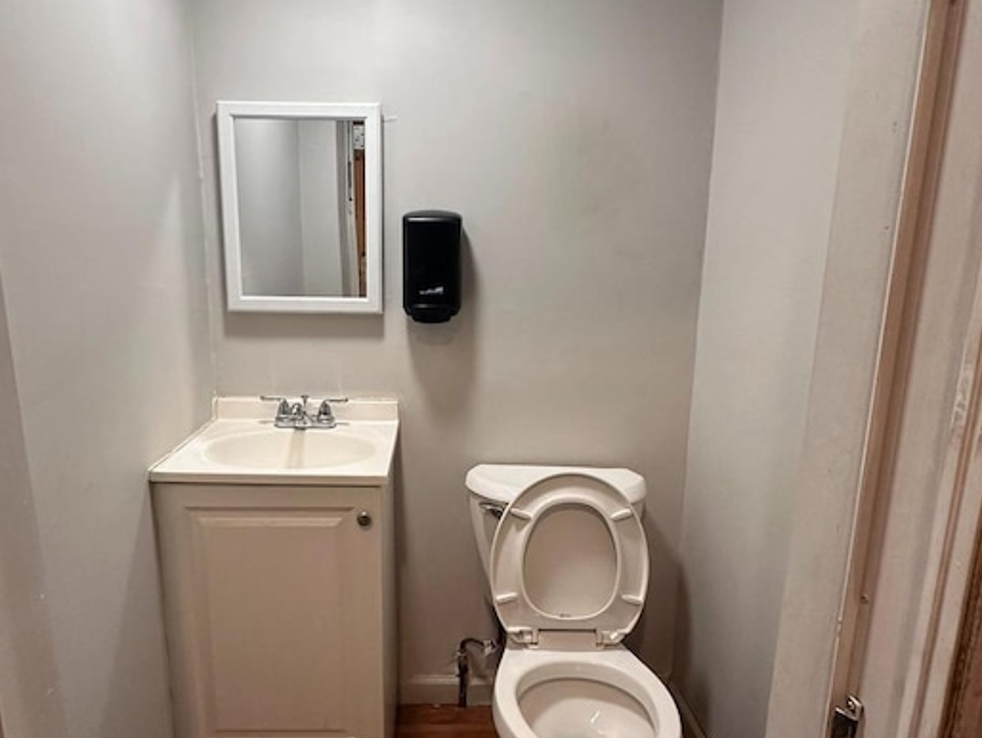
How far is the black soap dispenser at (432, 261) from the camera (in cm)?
171.4
